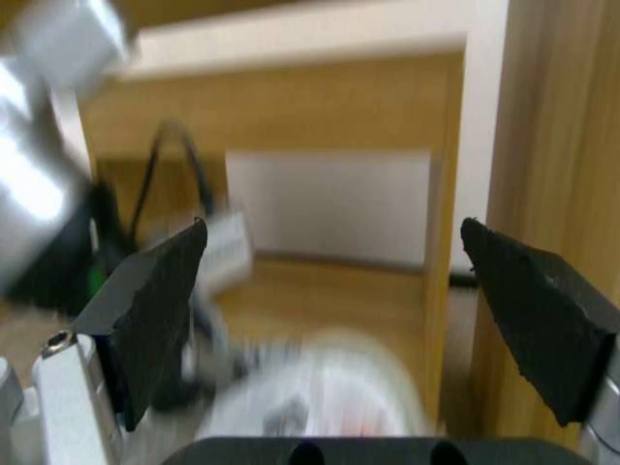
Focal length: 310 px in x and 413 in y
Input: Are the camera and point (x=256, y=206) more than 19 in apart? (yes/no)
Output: Yes.
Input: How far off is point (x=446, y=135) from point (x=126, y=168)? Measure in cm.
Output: Around 53.1 cm.
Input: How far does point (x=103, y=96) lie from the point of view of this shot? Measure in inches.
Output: Around 19.3 in.
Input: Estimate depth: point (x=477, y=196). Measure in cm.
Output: Around 87.1 cm.
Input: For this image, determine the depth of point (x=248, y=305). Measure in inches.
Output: Around 30.3 in.
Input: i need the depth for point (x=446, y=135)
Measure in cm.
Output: Around 34.8 cm.
